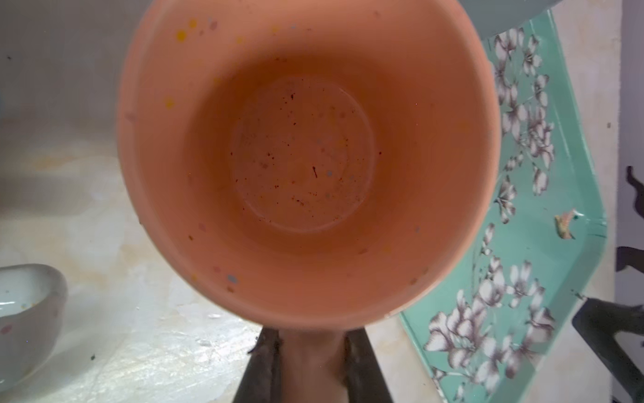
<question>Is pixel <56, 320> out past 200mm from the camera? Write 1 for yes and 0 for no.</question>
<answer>0</answer>
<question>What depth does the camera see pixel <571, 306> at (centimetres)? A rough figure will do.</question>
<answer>about 38cm</answer>
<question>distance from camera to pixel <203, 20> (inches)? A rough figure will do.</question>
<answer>about 3in</answer>
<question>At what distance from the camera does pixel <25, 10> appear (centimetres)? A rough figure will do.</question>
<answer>about 13cm</answer>
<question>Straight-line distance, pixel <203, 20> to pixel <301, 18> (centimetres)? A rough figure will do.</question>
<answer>about 3cm</answer>
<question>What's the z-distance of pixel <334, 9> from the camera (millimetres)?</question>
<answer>about 81mm</answer>
